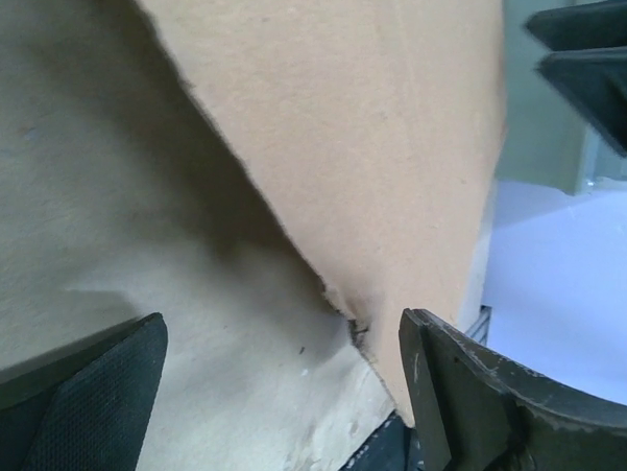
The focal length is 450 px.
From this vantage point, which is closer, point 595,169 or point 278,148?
point 278,148

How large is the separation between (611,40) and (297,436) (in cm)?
32.5

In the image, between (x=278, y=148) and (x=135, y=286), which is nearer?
(x=278, y=148)

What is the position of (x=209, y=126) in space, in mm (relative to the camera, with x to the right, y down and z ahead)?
(-39, -40, 167)

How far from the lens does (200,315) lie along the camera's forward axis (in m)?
0.178

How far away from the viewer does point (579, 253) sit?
2.240 ft

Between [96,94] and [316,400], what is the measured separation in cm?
21.4

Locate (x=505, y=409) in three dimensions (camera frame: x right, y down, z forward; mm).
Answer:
(34, 31, 79)

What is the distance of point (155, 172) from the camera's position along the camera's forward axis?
0.150 metres

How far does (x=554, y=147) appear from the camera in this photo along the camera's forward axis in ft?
1.621

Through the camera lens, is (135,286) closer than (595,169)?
Yes

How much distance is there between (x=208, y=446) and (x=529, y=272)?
0.665m

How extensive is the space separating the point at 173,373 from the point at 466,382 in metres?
0.114

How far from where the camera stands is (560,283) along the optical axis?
0.701 meters

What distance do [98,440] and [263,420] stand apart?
0.140 metres

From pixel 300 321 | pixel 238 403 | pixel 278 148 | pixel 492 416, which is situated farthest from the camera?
pixel 300 321

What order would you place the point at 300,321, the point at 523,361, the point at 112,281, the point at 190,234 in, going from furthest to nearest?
the point at 523,361
the point at 300,321
the point at 190,234
the point at 112,281

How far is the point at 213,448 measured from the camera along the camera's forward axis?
0.644 feet

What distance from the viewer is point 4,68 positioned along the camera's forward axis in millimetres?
108

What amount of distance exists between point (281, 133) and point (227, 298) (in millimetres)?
102

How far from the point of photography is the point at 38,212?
0.119 metres

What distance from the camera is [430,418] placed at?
0.128 m

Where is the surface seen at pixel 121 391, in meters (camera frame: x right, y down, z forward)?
(-0.048, 0.039, 0.110)
